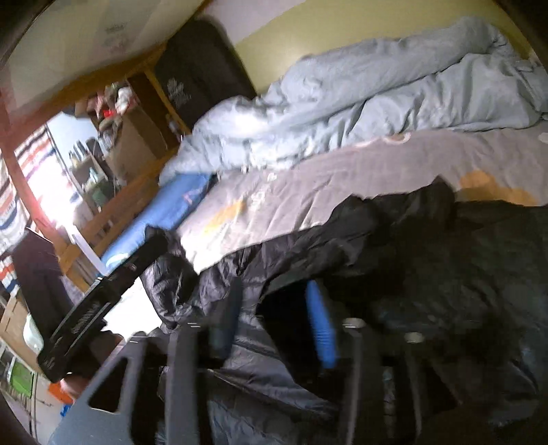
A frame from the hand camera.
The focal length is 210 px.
Say how much deeper the surface at (119, 162) sits than the surface at (151, 180). (Unit: centimetres) A rough figure will do. Return JSON.

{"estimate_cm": 21}

Say how much deeper the surface at (171, 160) sits than the surface at (317, 143). (Unit: centimetres) A rough figure will do. Return JSON.

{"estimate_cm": 34}

Say how much deeper the surface at (262, 56) sits than the surface at (238, 118). (Unit: centimetres) A rough figure will do. Return JSON.

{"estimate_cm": 11}

Find the depth of the surface at (157, 176). (Unit: centimetres) A rough figure will do. Return JSON.

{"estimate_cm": 98}

Roughly how far is the surface at (157, 176) from the surface at (171, 160) in the actual scene? (Unit: centimetres) A rough figure will do. Return JSON.

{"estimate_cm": 20}

how far between the surface at (151, 180) and the surface at (119, 162)
(Unit: centimetres) A rough figure will do. Return JSON.

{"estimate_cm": 56}

